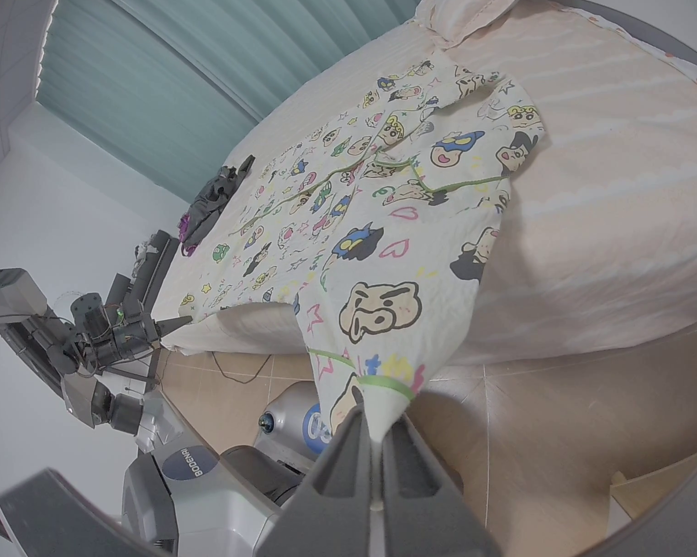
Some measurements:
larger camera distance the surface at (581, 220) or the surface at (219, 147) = the surface at (219, 147)
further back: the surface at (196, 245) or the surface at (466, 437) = the surface at (196, 245)
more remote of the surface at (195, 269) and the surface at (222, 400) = the surface at (222, 400)
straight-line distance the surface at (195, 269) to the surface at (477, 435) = 91.6 cm
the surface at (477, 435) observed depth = 42.0 cm
